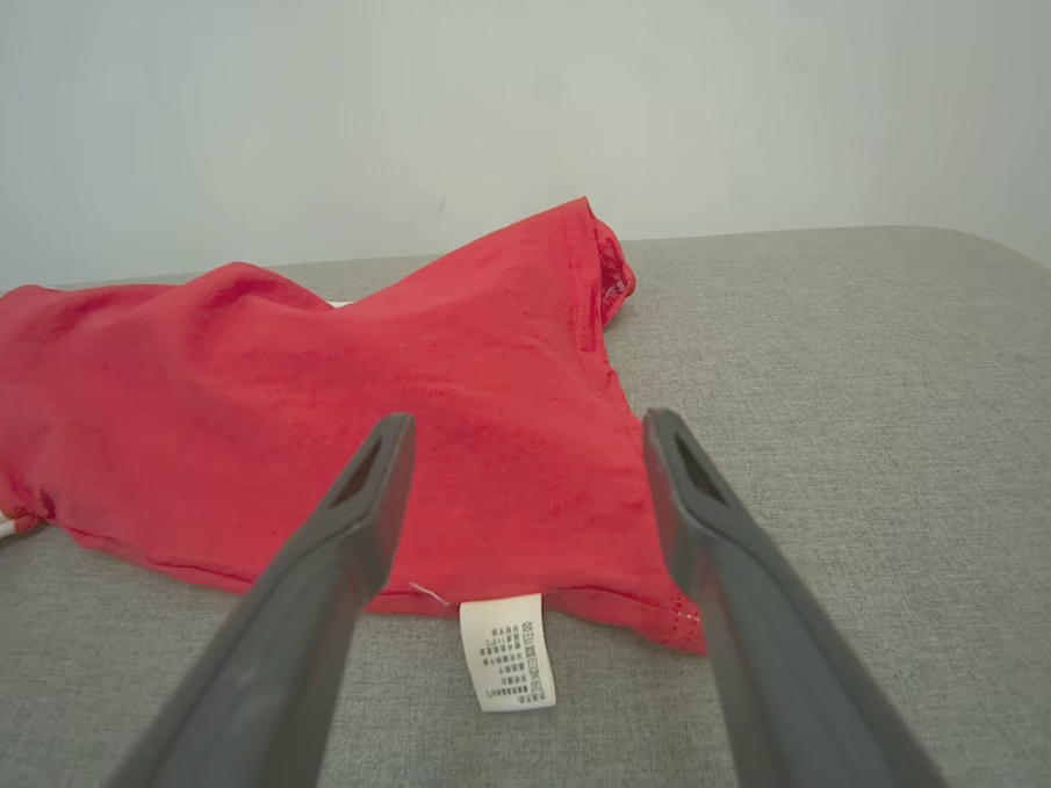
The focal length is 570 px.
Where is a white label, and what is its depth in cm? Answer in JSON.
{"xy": [498, 621], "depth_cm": 16.9}
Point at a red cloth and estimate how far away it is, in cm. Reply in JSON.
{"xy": [168, 409], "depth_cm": 22.9}
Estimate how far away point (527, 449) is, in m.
0.20
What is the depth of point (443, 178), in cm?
60.5
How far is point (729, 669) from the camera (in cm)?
6.9
